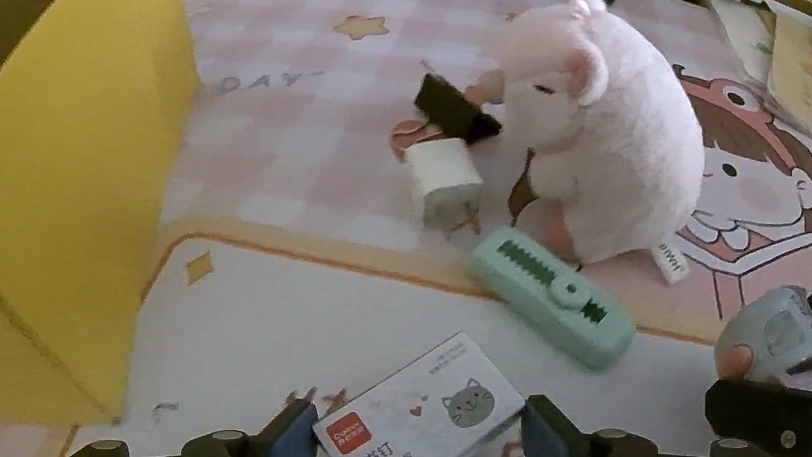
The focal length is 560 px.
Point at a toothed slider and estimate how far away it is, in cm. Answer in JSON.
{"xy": [553, 301], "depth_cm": 19.9}
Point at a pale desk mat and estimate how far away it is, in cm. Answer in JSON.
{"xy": [288, 327], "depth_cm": 20.5}
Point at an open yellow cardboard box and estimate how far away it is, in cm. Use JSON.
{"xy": [34, 207], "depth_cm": 12.8}
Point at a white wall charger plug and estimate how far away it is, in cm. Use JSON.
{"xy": [445, 185], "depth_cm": 22.0}
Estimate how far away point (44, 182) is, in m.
0.133
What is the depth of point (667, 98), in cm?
18.3
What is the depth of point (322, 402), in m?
0.188
